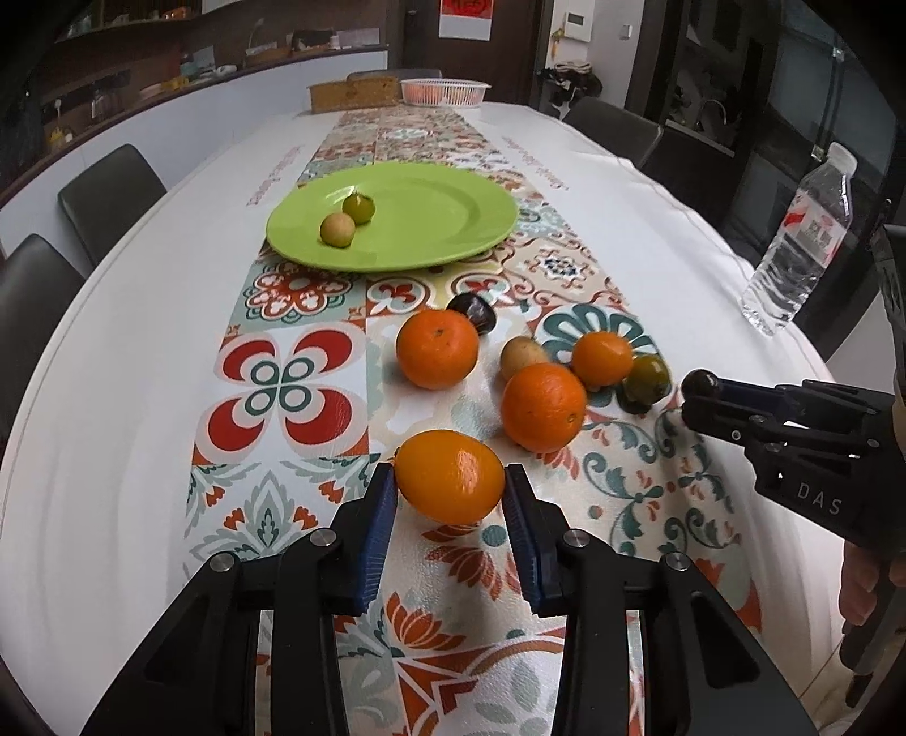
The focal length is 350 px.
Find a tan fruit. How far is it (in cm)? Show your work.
Position in the image: (520, 354)
Edges: (500, 364), (540, 345)
Apparent span = sqrt((540 - 500)^2 + (364 - 345)^2) = 44 px
Real span ≈ 2.3 cm
Depth = focal length * real span / apparent span = 350 * 2.3 / 44 = 18.3 cm
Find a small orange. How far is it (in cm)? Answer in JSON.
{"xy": [448, 474], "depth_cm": 10.6}
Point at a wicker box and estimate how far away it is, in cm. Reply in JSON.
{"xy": [375, 90], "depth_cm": 70.6}
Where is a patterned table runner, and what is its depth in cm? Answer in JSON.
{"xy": [312, 402], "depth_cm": 17.3}
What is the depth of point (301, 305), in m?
0.22
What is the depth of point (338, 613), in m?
0.06
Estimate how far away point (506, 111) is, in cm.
77.2
